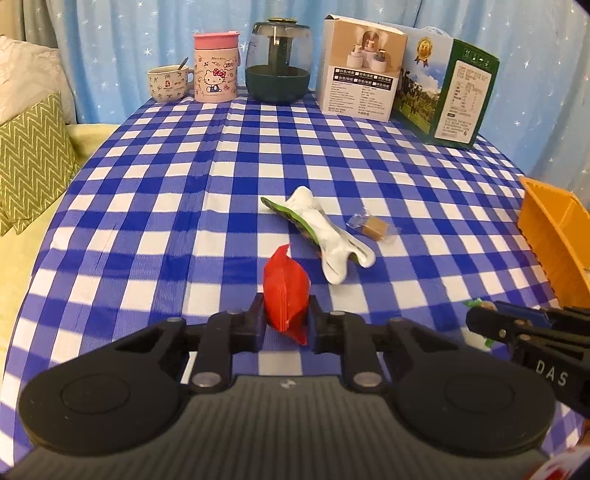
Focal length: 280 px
<question>Depth of the green box at column 447, row 94 from the viewer?
A. 4.2 cm
B. 17.4 cm
C. 35.5 cm
D. 8.6 cm</question>
<answer>C</answer>
<question>Depth of the pink Hello Kitty tumbler at column 216, row 68 from the viewer?
A. 20.5 cm
B. 42.6 cm
C. 9.9 cm</question>
<answer>B</answer>
<question>Depth of the cup at column 168, row 83 from the viewer?
A. 19.8 cm
B. 29.3 cm
C. 13.3 cm
D. 43.6 cm</question>
<answer>D</answer>
<question>Depth of the white box at column 359, row 88 from the viewer?
A. 42.9 cm
B. 155.2 cm
C. 81.6 cm</question>
<answer>A</answer>
<question>Depth of the spot at pixel column 405, row 232 from the viewer?
A. 85.2 cm
B. 47.5 cm
C. 26.5 cm
D. 14.7 cm</question>
<answer>C</answer>
